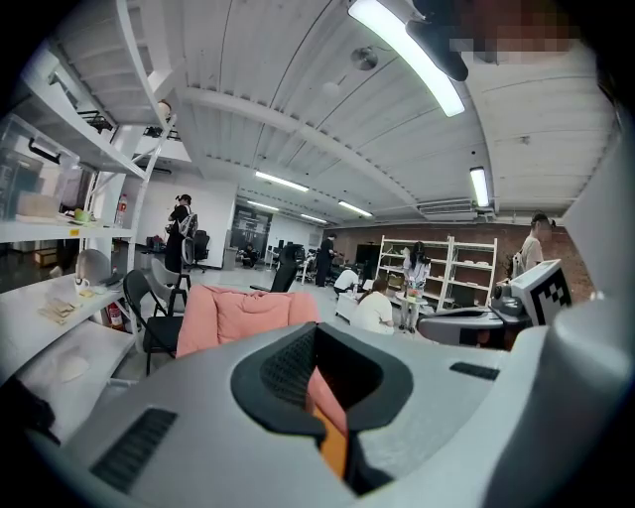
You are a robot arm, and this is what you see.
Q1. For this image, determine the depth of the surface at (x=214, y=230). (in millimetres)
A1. 3887 mm.

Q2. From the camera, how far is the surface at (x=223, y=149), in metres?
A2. 2.468 m.

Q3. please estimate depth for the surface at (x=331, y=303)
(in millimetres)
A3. 3352 mm.

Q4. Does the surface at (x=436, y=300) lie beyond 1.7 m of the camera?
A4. Yes.

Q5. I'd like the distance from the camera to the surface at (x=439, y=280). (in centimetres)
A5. 283.0 cm.

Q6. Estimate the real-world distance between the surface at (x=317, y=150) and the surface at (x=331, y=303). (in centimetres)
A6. 318.6 cm.

